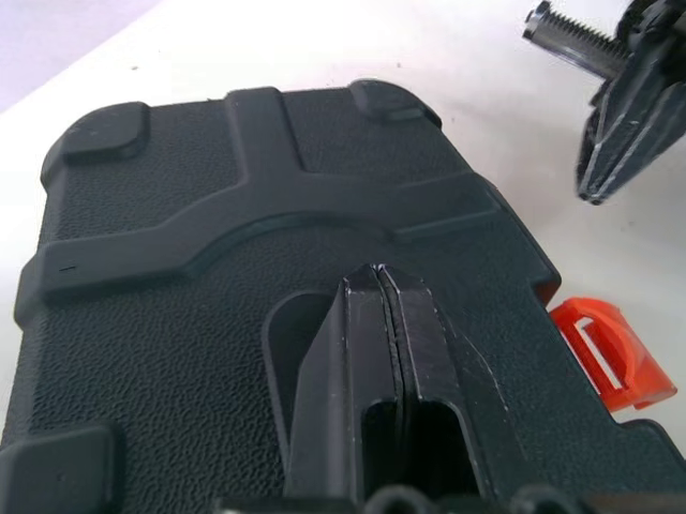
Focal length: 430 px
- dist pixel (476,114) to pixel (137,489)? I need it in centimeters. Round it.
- Approx. 25 cm
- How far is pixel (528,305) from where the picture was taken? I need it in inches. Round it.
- Approx. 4 in
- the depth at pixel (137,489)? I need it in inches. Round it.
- Approx. 3 in
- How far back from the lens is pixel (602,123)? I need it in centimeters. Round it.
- Approx. 15 cm
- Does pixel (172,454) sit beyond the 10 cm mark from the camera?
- No
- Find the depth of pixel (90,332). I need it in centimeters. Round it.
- Approx. 9 cm
